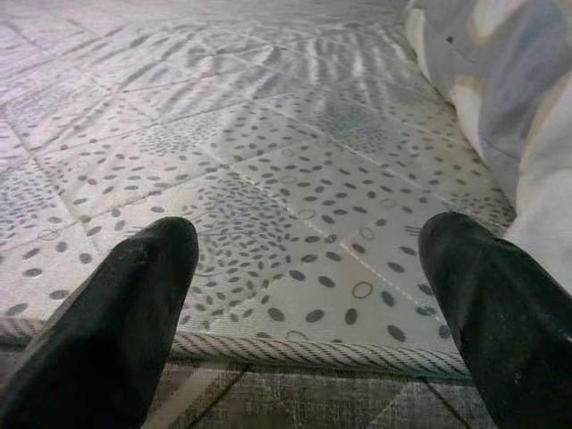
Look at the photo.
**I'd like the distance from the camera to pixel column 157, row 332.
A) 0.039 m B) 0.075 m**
B) 0.075 m

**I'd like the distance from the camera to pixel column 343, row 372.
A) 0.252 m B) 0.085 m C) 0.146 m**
C) 0.146 m

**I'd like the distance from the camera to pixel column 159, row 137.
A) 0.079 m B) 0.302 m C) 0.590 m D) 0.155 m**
B) 0.302 m

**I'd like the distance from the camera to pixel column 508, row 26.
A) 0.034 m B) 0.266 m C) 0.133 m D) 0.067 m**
B) 0.266 m

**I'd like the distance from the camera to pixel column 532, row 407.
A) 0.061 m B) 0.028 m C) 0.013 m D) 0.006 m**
A) 0.061 m

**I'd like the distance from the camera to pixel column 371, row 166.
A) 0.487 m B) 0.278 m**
B) 0.278 m

